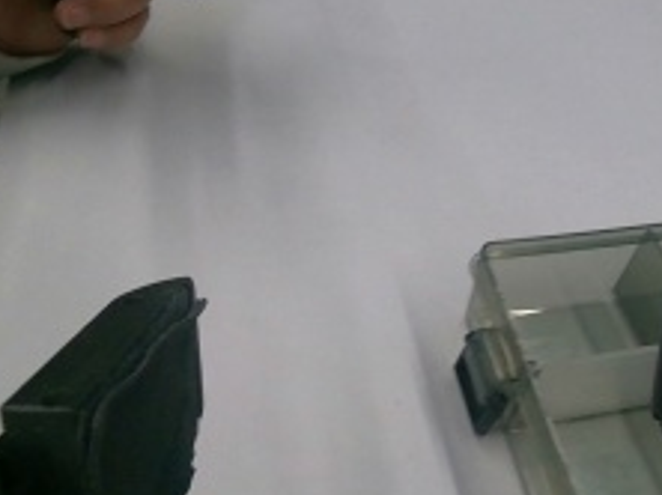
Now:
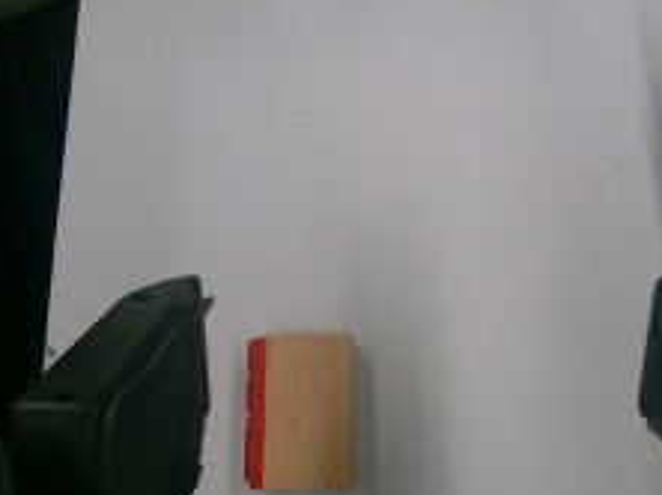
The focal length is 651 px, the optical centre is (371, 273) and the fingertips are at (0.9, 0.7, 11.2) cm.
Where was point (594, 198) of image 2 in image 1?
[379, 429]
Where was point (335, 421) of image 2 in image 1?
out of view
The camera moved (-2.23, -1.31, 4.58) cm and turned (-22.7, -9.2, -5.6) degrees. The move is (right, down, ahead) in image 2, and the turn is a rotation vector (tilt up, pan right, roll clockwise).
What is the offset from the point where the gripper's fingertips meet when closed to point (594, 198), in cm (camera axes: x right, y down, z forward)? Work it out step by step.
In image 1: (379, 429)
Lens distortion: small
Without the rotation = (379, 429) rotated by (22.7, 9.2, 5.6) degrees = (482, 173)
Parallax in x = 482 − 594 = -112 px
Pixels from centre = 482 − 371 = 111 px
Depth = (focal length × move right − pixels from centre × move ahead) / parallax = (651 × (-2.23) − 111 × 4.58) / (-112) = (-1451.73 − 508.38) / (-112) = -1960.11 / (-112) = 17.5 cm
Right of the camera = (x − centre x) × depth / focal length = (594 − 371) × 17.5 / 651 = 6.0 cm
Down from the camera = (y − centre y) × depth / focal length = (198 − 273) × 17.5 / 651 = -2.0 cm
From the fingertips = (right, down, depth) − fingertips = (6.0, -2.0, 17.5) − (0.9, 0.7, 11.2) = (5.1, -2.7, 6.3) cm
Between the fingers? no
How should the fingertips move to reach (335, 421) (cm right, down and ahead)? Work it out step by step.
In image 1: out of view, so can't triangulate
Depth ≈ 14.7 cm
Right of the camera = (x − centre x) × depth / focal length = (335 − 371) × 14.7 / 651 = -0.8 cm
Down from the camera = (y − centre y) × depth / focal length = (421 − 273) × 14.7 / 651 = 3.3 cm
From the fingertips = (right, down, depth) − fingertips = (-0.8, 3.3, 14.7) − (0.9, 0.7, 11.2) = (-1.7, 2.6, 3.5) cm
Between the fingers? no
